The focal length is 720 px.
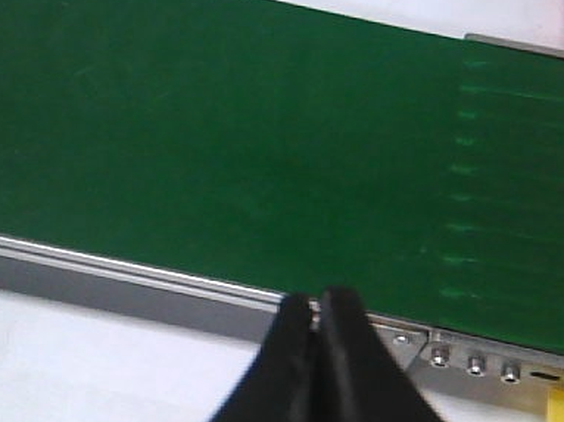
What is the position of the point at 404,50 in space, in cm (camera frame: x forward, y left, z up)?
(34.4, -5.9, 7.8)

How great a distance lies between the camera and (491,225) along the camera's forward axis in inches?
12.08

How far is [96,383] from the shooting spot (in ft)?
1.117

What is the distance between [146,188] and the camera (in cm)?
30.7

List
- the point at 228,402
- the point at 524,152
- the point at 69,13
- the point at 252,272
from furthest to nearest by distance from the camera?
the point at 69,13 → the point at 524,152 → the point at 252,272 → the point at 228,402

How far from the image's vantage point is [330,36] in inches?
13.61

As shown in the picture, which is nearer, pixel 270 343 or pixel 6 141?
pixel 270 343

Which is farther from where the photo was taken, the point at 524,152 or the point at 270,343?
the point at 524,152

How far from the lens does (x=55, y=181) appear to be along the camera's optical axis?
12.05 inches

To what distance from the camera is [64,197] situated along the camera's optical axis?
30.3 cm

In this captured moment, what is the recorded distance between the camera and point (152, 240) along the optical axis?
0.297 m

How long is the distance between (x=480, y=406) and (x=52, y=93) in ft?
0.792

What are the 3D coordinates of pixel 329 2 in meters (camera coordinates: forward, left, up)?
(0.444, -0.029, 0.131)

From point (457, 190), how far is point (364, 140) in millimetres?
46

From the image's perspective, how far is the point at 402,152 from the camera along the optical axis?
32.1 centimetres

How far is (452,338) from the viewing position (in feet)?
0.936

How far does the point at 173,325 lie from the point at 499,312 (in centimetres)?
15.3

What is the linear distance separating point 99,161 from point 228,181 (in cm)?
5.5

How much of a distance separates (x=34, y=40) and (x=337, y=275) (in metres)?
0.177

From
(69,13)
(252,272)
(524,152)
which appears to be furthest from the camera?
(69,13)

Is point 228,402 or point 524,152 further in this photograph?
point 524,152

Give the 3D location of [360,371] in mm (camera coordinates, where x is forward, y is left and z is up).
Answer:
(89, -9, -19)

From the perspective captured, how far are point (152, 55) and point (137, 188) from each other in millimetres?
70
